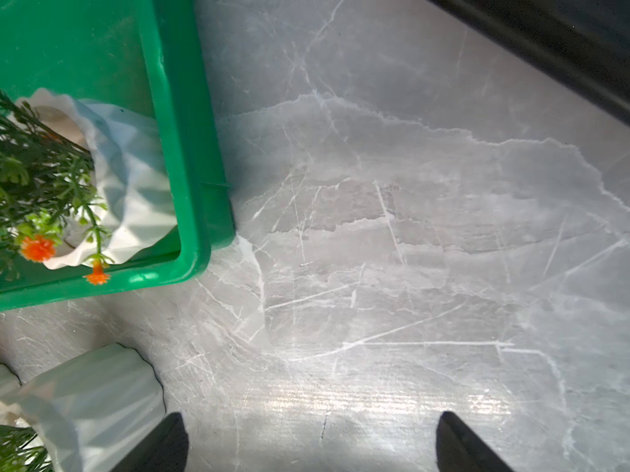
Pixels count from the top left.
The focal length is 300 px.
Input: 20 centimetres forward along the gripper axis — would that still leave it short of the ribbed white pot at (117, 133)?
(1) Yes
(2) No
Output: (2) No
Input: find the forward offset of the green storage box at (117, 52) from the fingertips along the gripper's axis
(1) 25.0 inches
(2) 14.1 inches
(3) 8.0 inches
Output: (3) 8.0 inches
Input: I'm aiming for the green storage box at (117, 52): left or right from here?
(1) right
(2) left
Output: (2) left
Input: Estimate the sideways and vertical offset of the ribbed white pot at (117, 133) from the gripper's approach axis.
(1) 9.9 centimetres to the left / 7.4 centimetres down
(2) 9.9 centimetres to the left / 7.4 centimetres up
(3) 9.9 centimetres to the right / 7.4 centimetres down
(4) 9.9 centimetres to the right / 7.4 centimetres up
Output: (2) 9.9 centimetres to the left / 7.4 centimetres up
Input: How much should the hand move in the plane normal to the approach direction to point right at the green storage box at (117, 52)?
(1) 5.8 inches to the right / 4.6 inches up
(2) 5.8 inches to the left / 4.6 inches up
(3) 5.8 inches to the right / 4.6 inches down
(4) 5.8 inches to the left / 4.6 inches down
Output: (2) 5.8 inches to the left / 4.6 inches up
